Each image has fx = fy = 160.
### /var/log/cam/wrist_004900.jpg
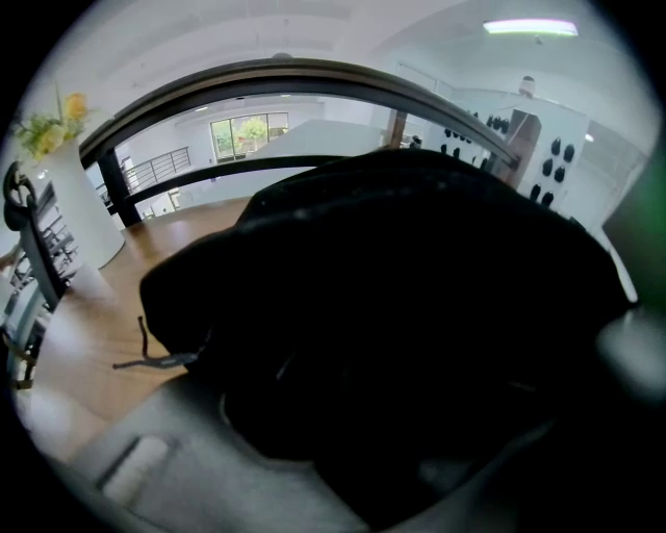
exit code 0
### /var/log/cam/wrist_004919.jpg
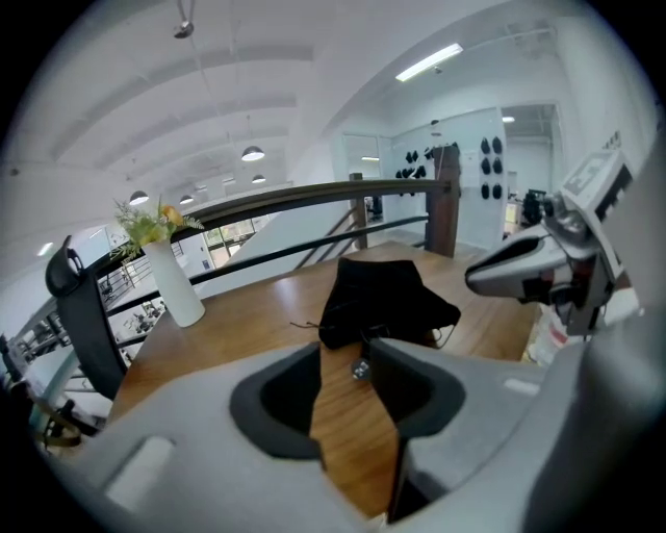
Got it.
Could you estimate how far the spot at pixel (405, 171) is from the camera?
Roughly 3.28 m.

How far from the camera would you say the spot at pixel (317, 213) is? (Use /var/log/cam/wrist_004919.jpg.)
Roughly 2.17 m.

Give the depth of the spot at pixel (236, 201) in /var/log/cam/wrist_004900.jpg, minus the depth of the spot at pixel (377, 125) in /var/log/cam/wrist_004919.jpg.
-2.61 m.

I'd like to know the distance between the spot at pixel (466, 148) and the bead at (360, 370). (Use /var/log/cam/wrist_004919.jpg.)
Roughly 3.56 m.

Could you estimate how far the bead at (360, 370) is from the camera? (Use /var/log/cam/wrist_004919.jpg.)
Roughly 0.19 m.

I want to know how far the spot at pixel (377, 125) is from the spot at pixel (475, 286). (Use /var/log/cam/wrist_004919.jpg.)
Roughly 4.33 m.

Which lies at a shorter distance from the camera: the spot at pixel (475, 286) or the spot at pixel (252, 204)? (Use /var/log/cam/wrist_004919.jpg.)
The spot at pixel (475, 286).

